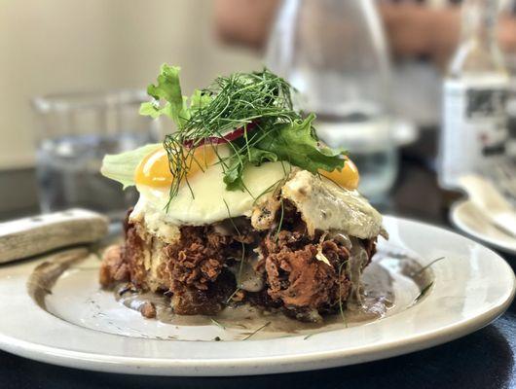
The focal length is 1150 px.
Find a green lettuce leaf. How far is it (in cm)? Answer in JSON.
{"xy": [301, 147], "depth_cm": 49.3}
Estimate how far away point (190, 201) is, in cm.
49.1
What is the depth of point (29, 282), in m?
0.514
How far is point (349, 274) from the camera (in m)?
0.489
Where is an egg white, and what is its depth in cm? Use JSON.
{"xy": [207, 195], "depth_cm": 49.0}
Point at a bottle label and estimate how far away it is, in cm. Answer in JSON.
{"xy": [472, 127], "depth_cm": 77.2}
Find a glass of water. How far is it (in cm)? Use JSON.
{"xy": [87, 148], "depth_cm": 81.0}
